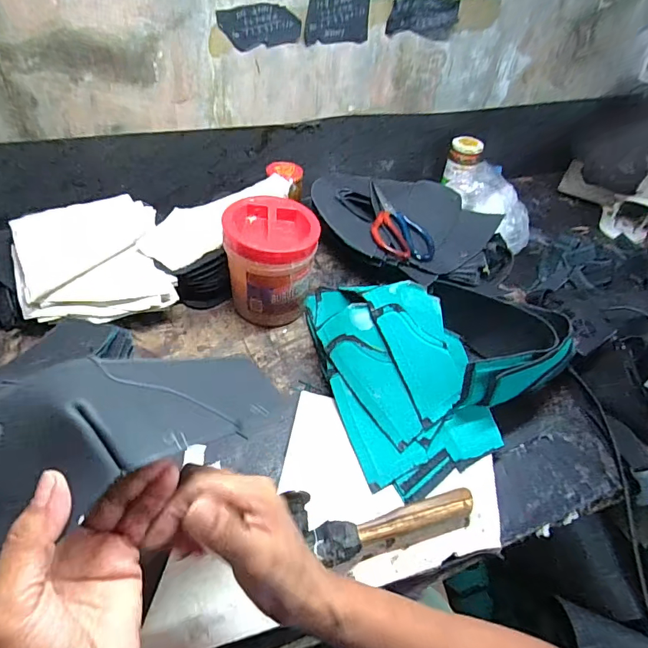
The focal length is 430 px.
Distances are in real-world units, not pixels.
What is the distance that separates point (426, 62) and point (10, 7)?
603mm

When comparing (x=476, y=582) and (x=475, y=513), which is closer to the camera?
(x=475, y=513)

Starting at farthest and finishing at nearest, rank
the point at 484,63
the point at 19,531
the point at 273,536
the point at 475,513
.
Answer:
the point at 484,63 → the point at 475,513 → the point at 273,536 → the point at 19,531

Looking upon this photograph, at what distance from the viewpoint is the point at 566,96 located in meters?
0.893

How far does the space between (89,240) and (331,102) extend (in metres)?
0.451

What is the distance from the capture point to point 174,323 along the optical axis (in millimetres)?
595

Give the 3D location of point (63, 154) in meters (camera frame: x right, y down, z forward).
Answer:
(-0.390, -0.254, 0.640)

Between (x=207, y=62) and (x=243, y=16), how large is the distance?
0.264ft

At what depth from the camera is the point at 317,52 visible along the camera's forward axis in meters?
0.671

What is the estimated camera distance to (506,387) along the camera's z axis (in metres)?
0.487

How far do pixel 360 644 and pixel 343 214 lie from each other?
1.851 feet

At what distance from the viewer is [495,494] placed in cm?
44.5

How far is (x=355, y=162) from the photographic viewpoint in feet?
2.734

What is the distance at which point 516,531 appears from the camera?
0.444m

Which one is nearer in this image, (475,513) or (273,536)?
(273,536)

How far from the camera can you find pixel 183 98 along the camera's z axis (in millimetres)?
648

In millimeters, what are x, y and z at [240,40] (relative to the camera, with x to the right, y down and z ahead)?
(-122, -412, 624)

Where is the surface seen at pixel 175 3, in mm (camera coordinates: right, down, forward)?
(-198, -427, 570)

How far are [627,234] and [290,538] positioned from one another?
0.870 m

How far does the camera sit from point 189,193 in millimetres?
741

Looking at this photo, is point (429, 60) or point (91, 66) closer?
point (91, 66)

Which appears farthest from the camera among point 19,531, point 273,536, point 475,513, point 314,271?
point 314,271

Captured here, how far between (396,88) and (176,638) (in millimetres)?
827
